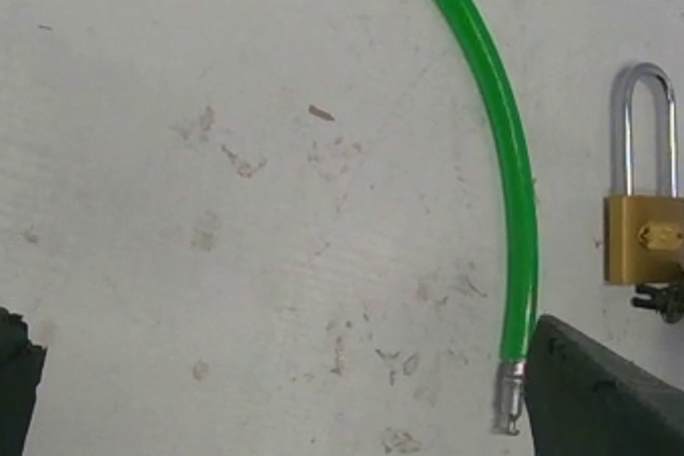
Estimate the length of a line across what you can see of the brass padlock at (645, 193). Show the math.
Physical size: about 11.5 cm
Endpoints: (645, 63), (645, 282)
Size in pixels = 282 - 63 = 219 px
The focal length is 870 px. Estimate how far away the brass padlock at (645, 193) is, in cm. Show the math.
Depth = focal length * physical size / size in pixels = 870 * 11.5 / 219 = 45.7 cm
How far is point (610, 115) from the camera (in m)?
0.45
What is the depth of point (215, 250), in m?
0.32
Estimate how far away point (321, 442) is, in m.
0.34
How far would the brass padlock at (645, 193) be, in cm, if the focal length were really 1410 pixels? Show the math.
Depth = focal length * physical size / size in pixels = 1410 * 11.5 / 219 = 74.0 cm
